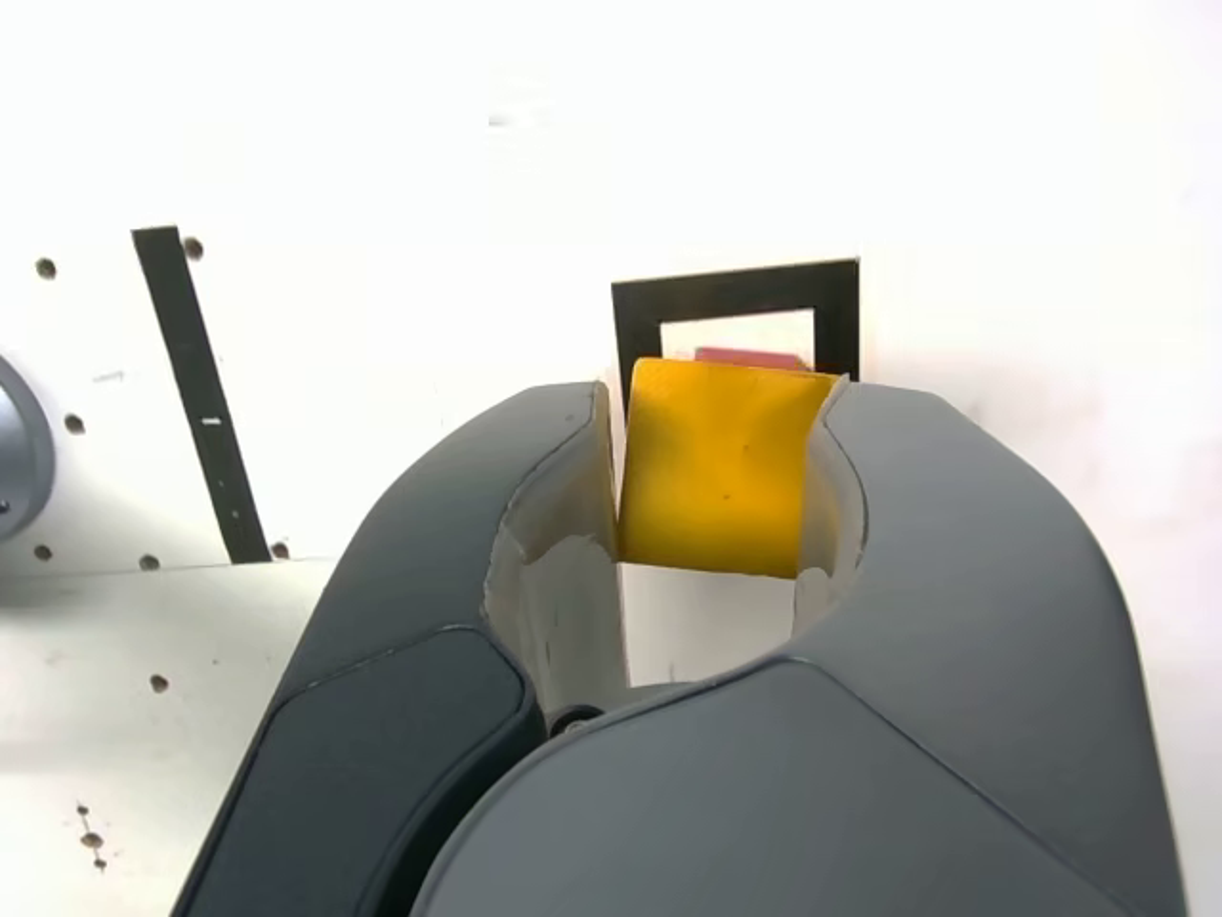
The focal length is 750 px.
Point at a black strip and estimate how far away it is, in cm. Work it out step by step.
Location: (159, 247)
Opposite edges: (153, 227), (251, 561)
Span in the image = sqrt((251 - 153)^2 + (561 - 227)^2) = 348 px
Physical span ≈ 14.8 cm
Depth = focal length * physical span / span in the image = 750 * 14.8 / 348 = 31.9 cm
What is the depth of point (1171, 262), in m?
0.285
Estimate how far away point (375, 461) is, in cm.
32.5
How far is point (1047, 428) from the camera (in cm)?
30.7
